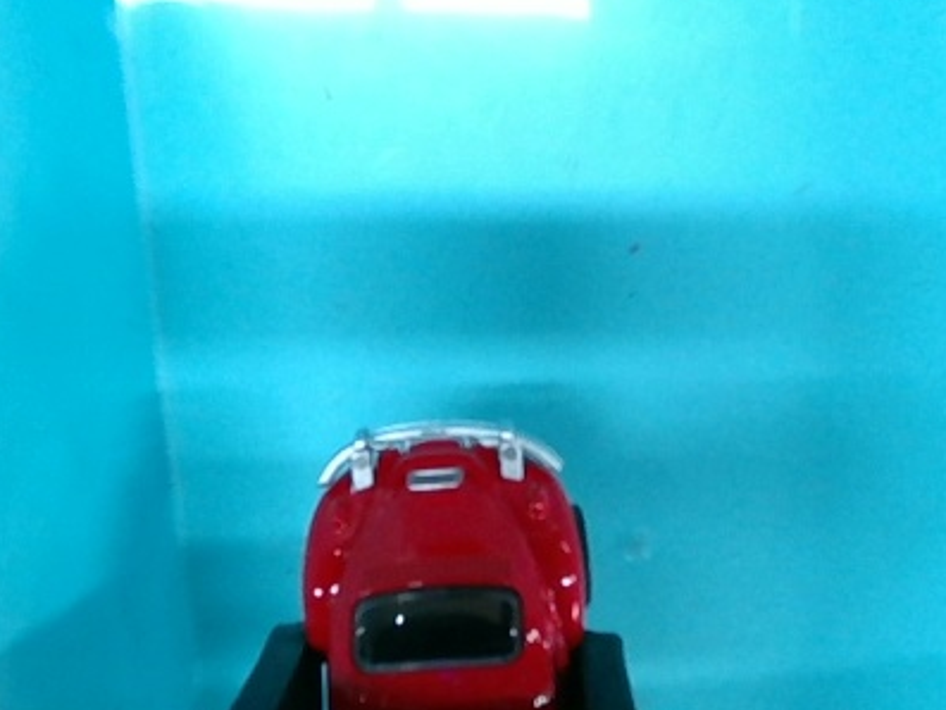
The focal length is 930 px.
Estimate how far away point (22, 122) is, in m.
0.157
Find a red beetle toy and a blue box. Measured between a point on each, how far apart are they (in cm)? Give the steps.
Red beetle toy: pixel (446, 549), depth ≈ 14.1 cm
Blue box: pixel (770, 141), depth ≈ 20.7 cm
Gap across the image ≈ 10.3 cm
Depth gap = 20.7 - 14.1 = 6.6 cm
Total distance = sqrt(gap across the image^2 + depth gap^2) = sqrt(10.3^2 + 6.6^2) = 12.2 cm
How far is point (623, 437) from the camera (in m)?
0.220
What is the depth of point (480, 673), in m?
0.132
